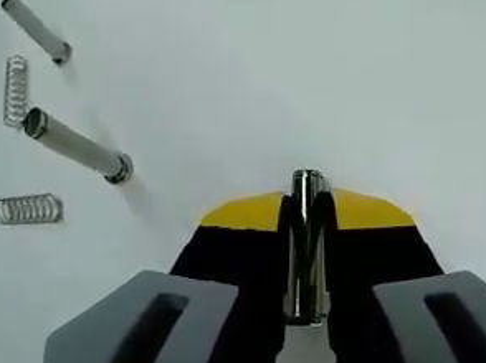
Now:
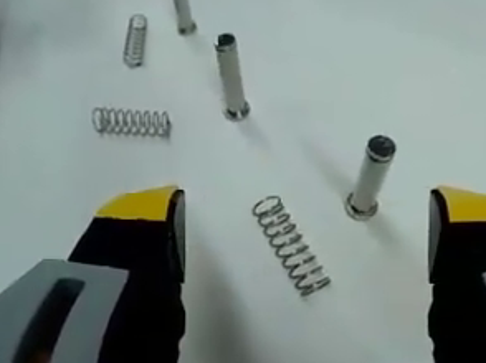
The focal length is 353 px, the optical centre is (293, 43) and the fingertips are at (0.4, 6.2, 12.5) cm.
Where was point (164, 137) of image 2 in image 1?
[57, 221]
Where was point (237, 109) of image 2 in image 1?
[115, 172]
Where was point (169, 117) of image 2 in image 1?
[56, 197]
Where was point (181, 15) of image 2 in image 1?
[45, 46]
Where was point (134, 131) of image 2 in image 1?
[32, 218]
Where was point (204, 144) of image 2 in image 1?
[93, 218]
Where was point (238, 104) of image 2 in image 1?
[115, 165]
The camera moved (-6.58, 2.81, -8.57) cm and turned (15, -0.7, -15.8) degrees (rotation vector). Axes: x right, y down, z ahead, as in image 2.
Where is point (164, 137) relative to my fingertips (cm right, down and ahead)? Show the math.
Same point in image 1: (57, 221)
Lens distortion: too large to triangulate
Depth: about 19.9 cm
Right of the camera: about -7.9 cm
Down from the camera: about 5.8 cm
From the fingertips = (right, down, depth) - fingertips = (-7.9, 5.8, 19.9) - (0.4, 6.2, 12.5) = (-8.3, -0.4, 7.4) cm
Between the fingers? no
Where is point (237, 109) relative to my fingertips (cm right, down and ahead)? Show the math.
Same point in image 1: (115, 172)
Lens distortion: too large to triangulate
Depth: about 21.0 cm
Right of the camera = (x - centre x) * depth / focal length = (237 - 293) * 21.0 / 353 = -3.3 cm
Down from the camera = (y - centre y) * depth / focal length = (109 - 43) * 21.0 / 353 = 3.9 cm
From the fingertips = (right, down, depth) - fingertips = (-3.3, 3.9, 21.0) - (0.4, 6.2, 12.5) = (-3.7, -2.3, 8.5) cm
Between the fingers? no
